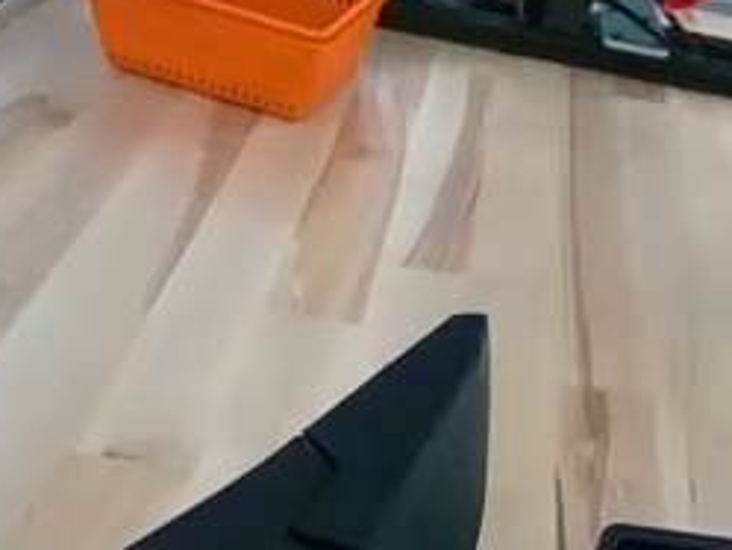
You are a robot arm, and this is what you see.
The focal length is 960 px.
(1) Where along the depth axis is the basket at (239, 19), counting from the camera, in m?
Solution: 0.548 m from the camera.
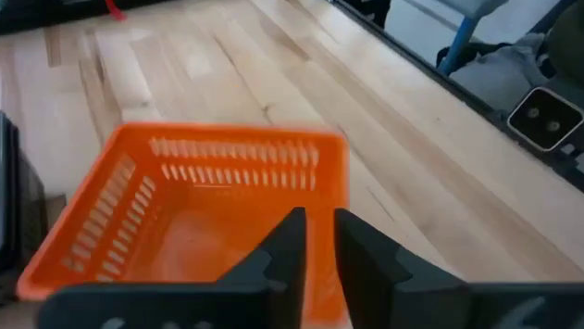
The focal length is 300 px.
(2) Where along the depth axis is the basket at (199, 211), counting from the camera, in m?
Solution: 0.224 m from the camera.
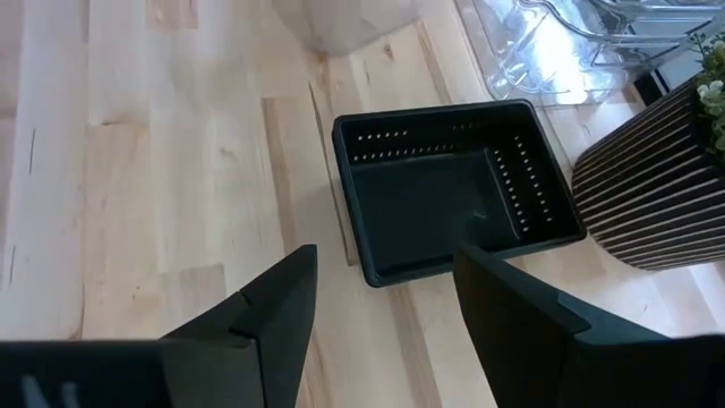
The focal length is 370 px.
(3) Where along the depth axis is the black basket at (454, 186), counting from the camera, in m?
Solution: 0.299 m from the camera.
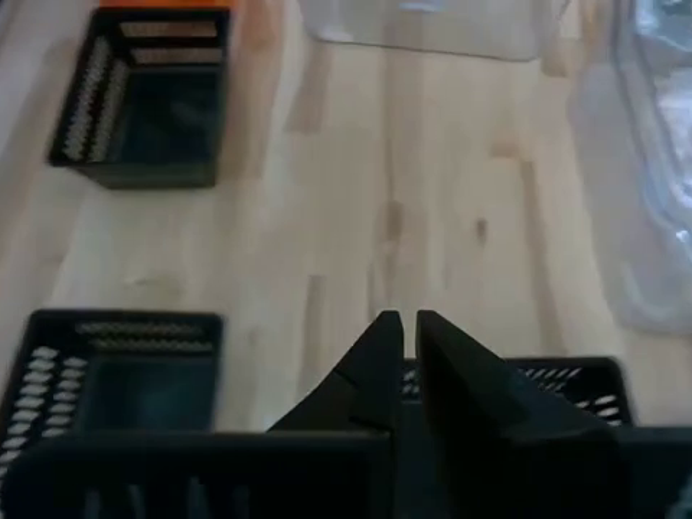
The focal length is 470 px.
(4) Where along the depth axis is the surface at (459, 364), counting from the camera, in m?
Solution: 0.076 m from the camera.
